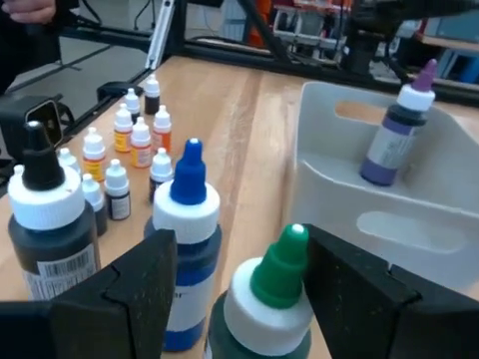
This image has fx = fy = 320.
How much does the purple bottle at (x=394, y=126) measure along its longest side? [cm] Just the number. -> 12.0
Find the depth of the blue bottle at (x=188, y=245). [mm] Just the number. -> 131
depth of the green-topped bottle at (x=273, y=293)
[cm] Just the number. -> 9.0
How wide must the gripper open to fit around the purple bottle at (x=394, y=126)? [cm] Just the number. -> 3.3
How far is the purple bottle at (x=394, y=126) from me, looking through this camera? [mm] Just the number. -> 299
